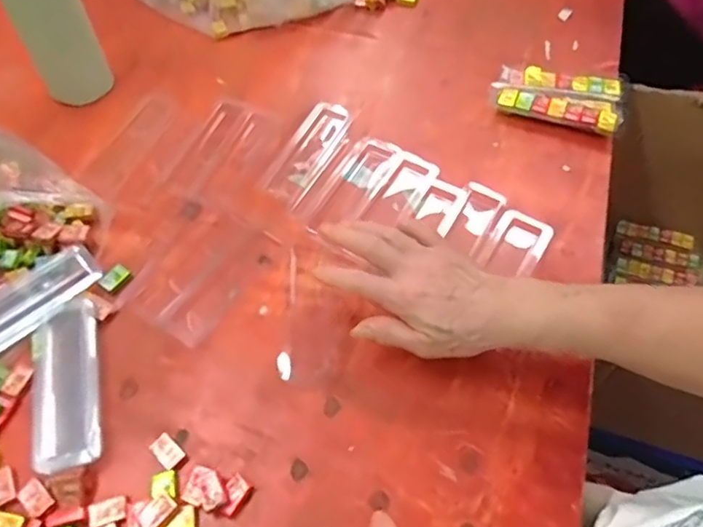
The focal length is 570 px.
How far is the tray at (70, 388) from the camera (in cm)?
45.8
